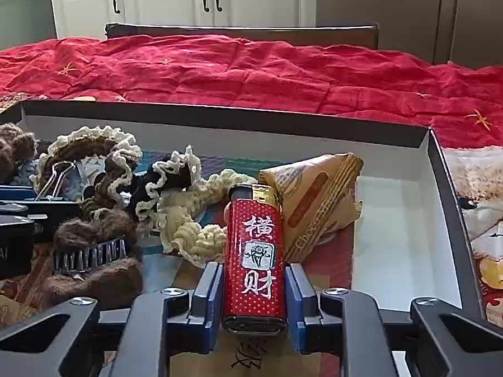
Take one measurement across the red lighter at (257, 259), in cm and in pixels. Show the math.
Real span ≈ 1.9 cm
Edges: (225, 259), (281, 259)
Span in pixels = 281 - 225 = 56 px
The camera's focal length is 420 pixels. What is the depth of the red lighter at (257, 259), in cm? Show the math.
Depth = focal length × real span / span in pixels = 420 × 1.9 / 56 = 14.2 cm
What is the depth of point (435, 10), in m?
1.14
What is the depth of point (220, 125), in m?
0.28
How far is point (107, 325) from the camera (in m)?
0.08
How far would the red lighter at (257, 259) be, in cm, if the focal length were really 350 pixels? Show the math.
Depth = focal length × real span / span in pixels = 350 × 1.9 / 56 = 11.9 cm
